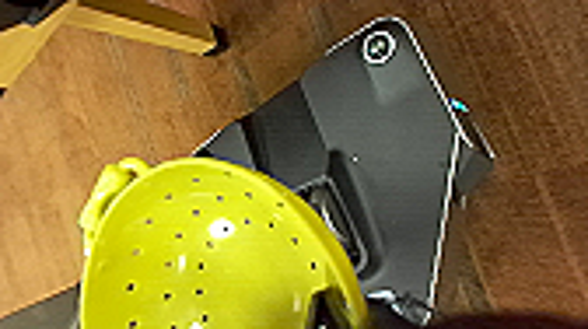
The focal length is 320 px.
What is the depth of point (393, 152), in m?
0.543
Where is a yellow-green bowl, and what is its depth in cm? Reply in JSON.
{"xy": [211, 253], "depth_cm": 15.7}
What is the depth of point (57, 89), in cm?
175.9
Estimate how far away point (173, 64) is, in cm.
123.8
